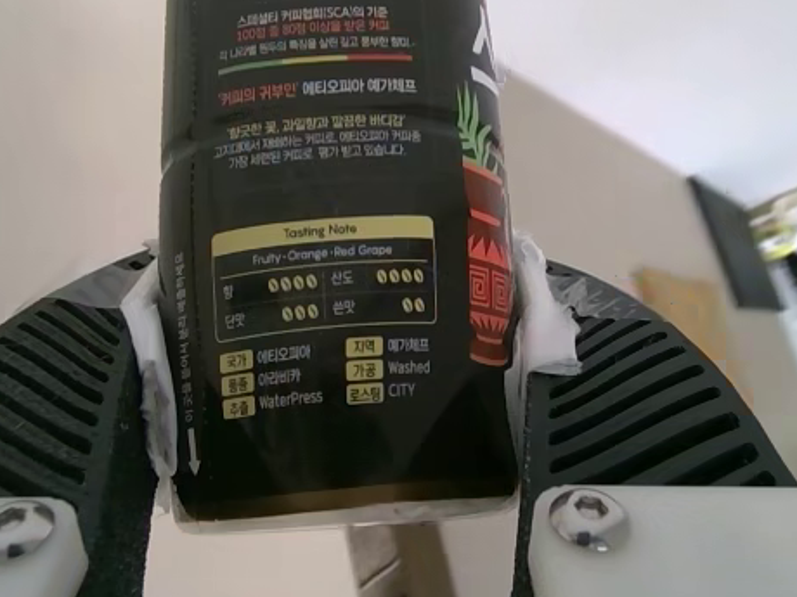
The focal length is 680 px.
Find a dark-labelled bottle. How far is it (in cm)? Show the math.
Pixel: (326, 192)
Endpoints: (161, 200), (505, 181)
Size in the image = √((505 - 161)² + (200 - 181)²) = 345 px
Real size ≈ 5.3 cm
Distance = focal length · real size / size in the image = 680 · 5.3 / 345 = 10.4 cm
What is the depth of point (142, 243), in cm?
25.8
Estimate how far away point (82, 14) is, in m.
0.27
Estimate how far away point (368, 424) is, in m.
0.09
